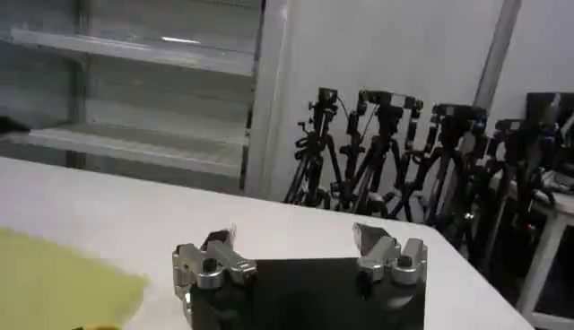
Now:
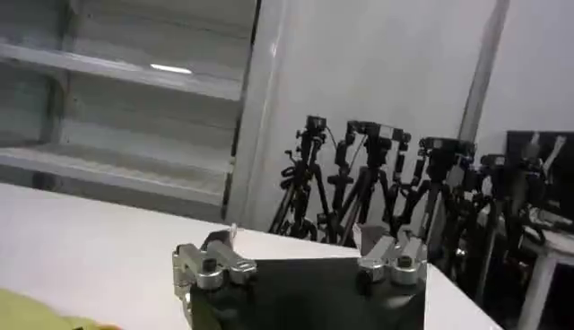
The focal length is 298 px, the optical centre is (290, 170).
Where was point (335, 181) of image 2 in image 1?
[347, 151]
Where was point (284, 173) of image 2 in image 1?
[298, 144]
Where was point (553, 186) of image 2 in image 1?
[570, 150]
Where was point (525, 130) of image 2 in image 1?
[546, 91]
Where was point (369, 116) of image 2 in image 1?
[385, 82]
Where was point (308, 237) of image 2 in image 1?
[321, 204]
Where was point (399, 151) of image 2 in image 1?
[411, 119]
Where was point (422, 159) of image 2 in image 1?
[435, 126]
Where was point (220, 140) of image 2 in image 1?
[234, 114]
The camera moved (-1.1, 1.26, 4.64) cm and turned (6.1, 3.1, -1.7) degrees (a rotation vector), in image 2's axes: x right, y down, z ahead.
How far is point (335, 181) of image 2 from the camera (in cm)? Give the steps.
Match in image 1: (347, 151)
Lens distortion: small
Corrected for the turn = (347, 151) rotated by (-6.1, -3.1, 1.7) degrees = (330, 184)
Disparity in x = 330 - 335 = -5 px, too small to triangulate
Depth ≈ 111.9 cm
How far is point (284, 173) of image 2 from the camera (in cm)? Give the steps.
Match in image 1: (298, 144)
Lens distortion: small
Corrected for the turn = (298, 144) rotated by (-6.1, -3.1, 1.7) degrees = (282, 176)
Disparity in y = 176 - 173 = 3 px, too small to triangulate
Depth ≈ 129.7 cm
